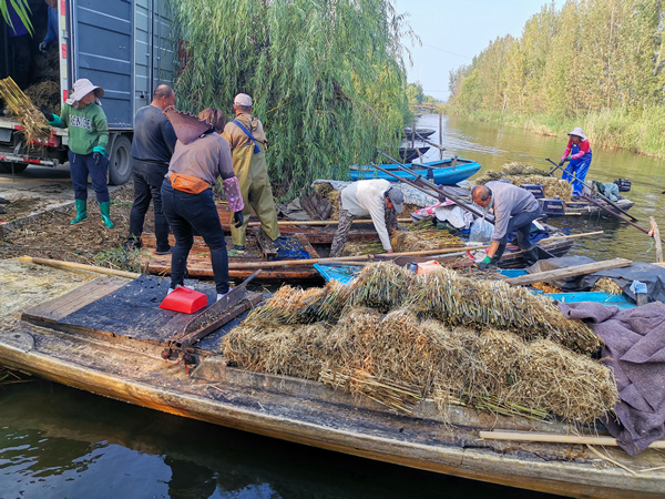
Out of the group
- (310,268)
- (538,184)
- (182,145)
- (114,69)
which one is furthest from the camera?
(538,184)

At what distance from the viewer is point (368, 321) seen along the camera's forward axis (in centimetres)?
342

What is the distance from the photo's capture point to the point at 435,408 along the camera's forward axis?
3.41 meters

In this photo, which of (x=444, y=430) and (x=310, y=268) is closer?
(x=444, y=430)

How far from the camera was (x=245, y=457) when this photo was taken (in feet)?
12.0

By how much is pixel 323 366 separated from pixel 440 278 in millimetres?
1095

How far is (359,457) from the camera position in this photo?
3.68 metres

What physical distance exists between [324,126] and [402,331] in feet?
19.2

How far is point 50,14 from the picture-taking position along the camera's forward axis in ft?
26.9

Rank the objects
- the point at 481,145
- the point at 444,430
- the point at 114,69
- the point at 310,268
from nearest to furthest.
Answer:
the point at 444,430 → the point at 310,268 → the point at 114,69 → the point at 481,145

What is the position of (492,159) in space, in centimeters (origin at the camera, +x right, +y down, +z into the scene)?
(698, -394, 2164)

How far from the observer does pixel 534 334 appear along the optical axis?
3.52m

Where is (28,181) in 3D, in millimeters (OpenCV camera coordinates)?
(-5505, -1233, 8984)

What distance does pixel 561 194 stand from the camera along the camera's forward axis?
39.0 feet

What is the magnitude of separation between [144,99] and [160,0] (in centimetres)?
190

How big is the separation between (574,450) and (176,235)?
3397 mm

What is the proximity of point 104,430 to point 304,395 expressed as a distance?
1597 mm

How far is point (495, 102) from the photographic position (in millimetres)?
56812

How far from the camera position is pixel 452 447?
10.4 ft

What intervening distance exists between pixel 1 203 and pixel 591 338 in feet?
24.7

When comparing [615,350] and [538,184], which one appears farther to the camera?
[538,184]

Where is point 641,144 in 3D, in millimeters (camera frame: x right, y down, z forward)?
(15317, -5197, 24641)

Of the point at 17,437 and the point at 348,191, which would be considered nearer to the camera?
the point at 17,437
